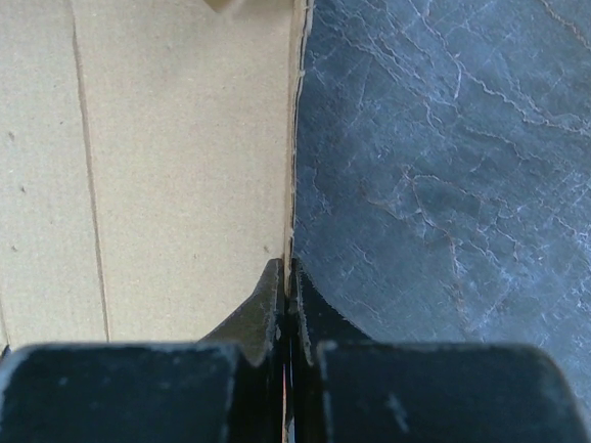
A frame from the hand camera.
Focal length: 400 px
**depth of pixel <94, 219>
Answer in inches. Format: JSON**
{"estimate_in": 6.7}

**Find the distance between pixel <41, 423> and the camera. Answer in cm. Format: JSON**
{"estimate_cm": 3.0}

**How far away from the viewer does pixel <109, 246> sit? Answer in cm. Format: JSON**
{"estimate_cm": 17.3}

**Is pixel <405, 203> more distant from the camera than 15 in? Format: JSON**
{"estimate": false}

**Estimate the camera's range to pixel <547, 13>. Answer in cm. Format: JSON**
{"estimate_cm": 15.4}

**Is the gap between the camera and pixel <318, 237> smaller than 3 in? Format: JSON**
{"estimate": false}

